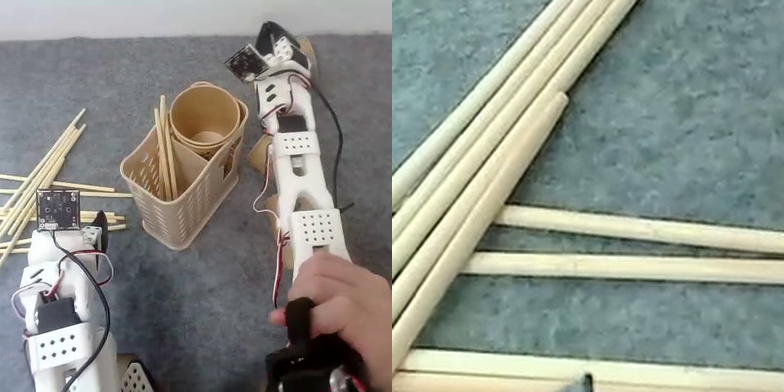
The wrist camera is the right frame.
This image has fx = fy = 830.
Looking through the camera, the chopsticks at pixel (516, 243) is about 21.8 centimeters away.
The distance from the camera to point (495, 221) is 22.1 centimeters.
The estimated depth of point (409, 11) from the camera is 28.2 centimeters.
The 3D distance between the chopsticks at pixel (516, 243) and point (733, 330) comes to 6.2 centimeters.
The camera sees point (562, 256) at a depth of 20.9 centimeters.
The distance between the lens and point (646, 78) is 24.0 centimeters.
